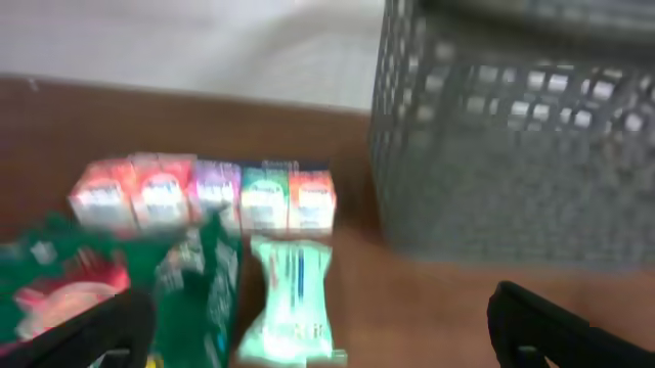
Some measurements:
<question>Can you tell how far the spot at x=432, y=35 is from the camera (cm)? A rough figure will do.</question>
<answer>22 centimetres</answer>
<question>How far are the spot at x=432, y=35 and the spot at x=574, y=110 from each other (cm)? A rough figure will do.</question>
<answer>11 centimetres</answer>
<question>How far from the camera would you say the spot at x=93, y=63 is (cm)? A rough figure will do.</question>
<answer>58 centimetres</answer>
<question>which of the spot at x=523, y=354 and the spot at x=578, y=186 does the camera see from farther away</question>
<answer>the spot at x=578, y=186</answer>
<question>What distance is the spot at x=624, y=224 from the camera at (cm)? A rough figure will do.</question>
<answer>32 centimetres</answer>
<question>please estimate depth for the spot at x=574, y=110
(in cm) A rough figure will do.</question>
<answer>23 centimetres</answer>
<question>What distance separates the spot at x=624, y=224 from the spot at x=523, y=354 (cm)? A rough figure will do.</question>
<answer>33 centimetres</answer>
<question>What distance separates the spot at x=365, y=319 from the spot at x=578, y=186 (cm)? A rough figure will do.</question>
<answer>22 centimetres</answer>
